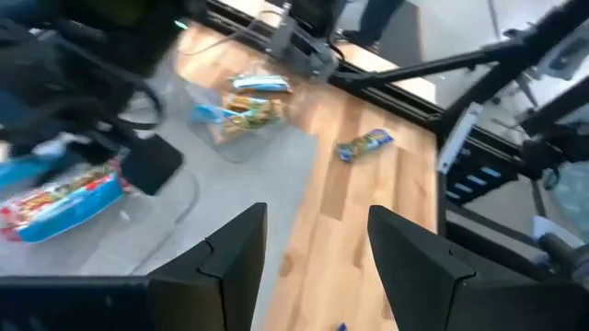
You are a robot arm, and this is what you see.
**Question:** From point 396,39, how far is point 146,239, in centimetres? Answer in a sentence.
**Answer:** My estimate is 269.1cm.

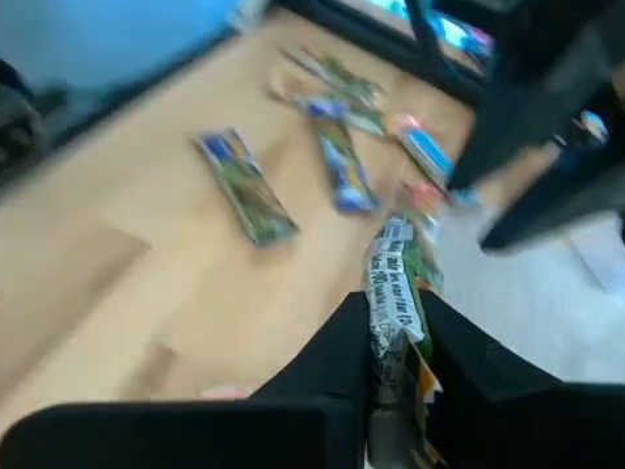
**Question:** From point 98,46, how far is point 375,355, in centimetres? Answer in a sentence.
**Answer:** My estimate is 43.8cm.

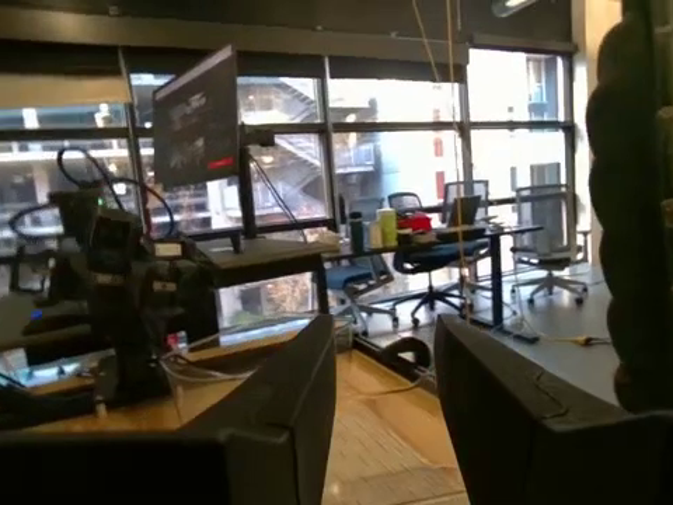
**Question:** From point 219,413, how far is point 166,162, in centimetres? Answer in a sentence.
**Answer:** My estimate is 140.5cm.

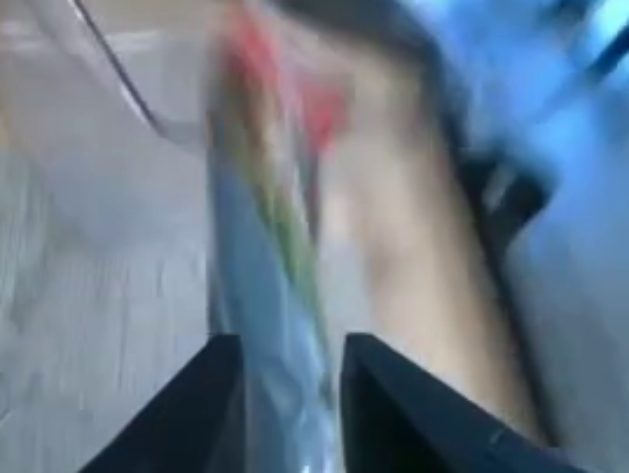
**Question:** From point 531,17, how far is point 585,94, in centimetres? Answer in a sentence.
**Answer:** My estimate is 43.0cm.

